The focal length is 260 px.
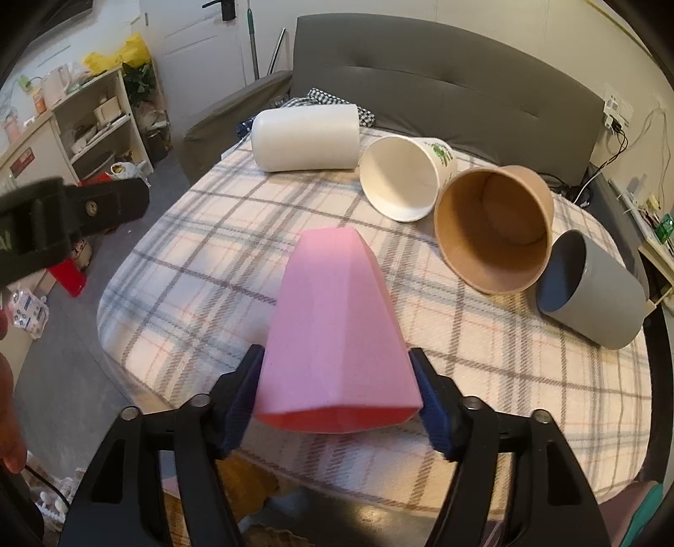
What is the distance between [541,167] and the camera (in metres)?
0.609

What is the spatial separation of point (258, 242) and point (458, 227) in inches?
6.19

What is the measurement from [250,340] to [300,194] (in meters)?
0.142

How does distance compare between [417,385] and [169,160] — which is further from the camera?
[169,160]

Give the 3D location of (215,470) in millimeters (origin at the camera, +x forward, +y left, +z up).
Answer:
(46, 30, -47)

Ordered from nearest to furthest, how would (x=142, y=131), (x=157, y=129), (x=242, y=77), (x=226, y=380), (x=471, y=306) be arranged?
(x=226, y=380) < (x=471, y=306) < (x=242, y=77) < (x=142, y=131) < (x=157, y=129)

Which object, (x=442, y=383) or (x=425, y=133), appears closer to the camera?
(x=442, y=383)

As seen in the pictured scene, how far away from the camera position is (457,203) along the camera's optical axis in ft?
0.571

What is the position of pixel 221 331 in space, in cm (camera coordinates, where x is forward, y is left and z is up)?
(15.0, 7.2, -3.1)

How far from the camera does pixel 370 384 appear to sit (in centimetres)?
7.2

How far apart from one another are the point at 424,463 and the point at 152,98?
2.105 meters

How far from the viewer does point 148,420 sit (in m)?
0.060

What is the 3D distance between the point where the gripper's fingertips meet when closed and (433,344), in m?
0.061

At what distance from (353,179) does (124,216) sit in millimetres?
211

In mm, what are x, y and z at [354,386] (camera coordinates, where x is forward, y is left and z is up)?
(70, -5, -30)

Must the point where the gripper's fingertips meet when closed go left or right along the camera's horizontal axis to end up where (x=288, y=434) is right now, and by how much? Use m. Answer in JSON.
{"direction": "left", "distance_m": 0.026}

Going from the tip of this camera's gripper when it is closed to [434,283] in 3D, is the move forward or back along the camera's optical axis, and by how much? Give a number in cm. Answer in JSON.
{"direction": "forward", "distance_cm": 4.5}

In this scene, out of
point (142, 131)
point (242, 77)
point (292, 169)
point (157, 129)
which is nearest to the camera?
point (292, 169)

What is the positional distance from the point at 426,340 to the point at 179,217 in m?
0.237

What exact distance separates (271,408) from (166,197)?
1407mm

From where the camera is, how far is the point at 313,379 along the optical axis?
72 mm

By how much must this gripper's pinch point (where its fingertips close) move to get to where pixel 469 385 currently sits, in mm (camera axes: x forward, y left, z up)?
(2, -78, -25)

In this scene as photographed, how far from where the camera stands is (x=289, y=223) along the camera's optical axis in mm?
205

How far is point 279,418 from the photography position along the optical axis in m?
0.077

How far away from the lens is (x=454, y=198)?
6.57 inches

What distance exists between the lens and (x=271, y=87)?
2.415 ft
